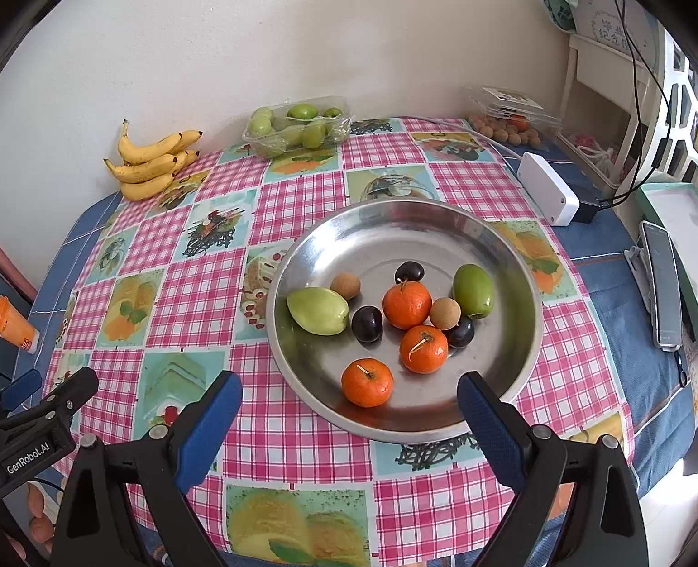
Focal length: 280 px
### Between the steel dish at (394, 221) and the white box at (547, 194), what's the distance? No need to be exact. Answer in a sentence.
As the crow flies, the steel dish at (394, 221) to the white box at (547, 194) is 22 centimeters.

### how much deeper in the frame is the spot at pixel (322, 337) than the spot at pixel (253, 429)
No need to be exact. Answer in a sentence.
Relative to the camera, the spot at pixel (322, 337) is deeper than the spot at pixel (253, 429) by 4 centimeters.

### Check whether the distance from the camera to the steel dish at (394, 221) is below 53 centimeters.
Yep.

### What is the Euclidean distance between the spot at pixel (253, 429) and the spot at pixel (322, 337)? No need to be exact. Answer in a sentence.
distance from the spot at pixel (253, 429) to the spot at pixel (322, 337) is roughly 10 centimeters

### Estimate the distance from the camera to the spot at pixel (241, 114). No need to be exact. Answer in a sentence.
The distance from the camera to the spot at pixel (241, 114) is 47 centimeters.

